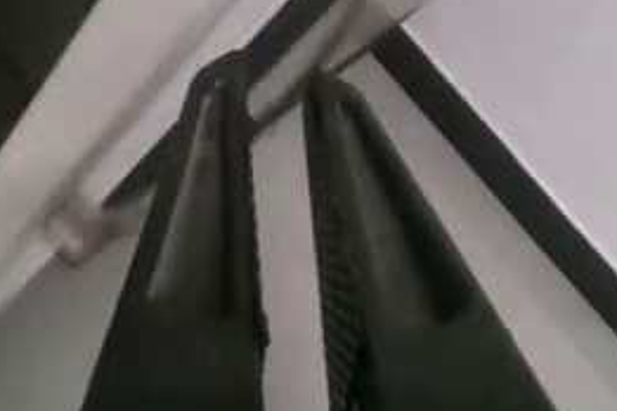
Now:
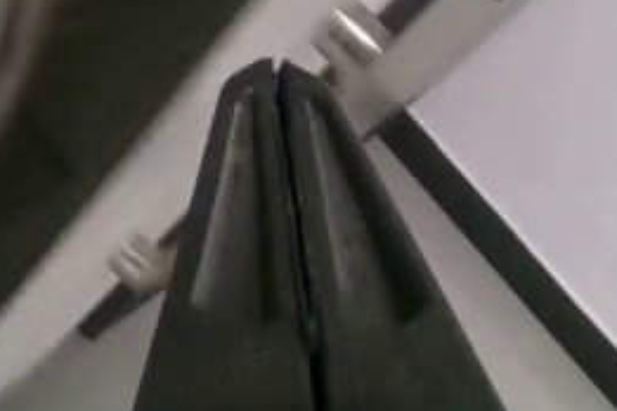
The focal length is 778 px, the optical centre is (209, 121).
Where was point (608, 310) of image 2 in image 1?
[608, 229]
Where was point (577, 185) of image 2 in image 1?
[580, 101]
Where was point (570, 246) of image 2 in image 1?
[571, 165]
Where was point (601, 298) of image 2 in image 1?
[601, 217]
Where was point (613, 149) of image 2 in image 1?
out of view
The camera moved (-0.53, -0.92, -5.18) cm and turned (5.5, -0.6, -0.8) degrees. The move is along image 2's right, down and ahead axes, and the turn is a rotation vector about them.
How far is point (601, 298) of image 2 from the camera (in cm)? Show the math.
Same point in image 1: (601, 217)
Lens distortion: small
Without the rotation = (601, 217) rotated by (-5.5, 0.6, 0.8) degrees = (616, 300)
Parallax in x = 616 − 601 = 15 px
Pixels from centre = 616 − 209 = 407 px
Depth = (focal length × move right − pixels from centre × move ahead) ÷ parallax = (778 × (-0.53) − 407 × (-5.18)) ÷ 15 = (-412.34 − (-2108.26)) ÷ 15 = 1695.92 ÷ 15 = 113.1 cm
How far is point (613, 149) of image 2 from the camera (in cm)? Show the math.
Same point in image 1: out of view, so can't triangulate
Depth by eye ≈ 112.2 cm
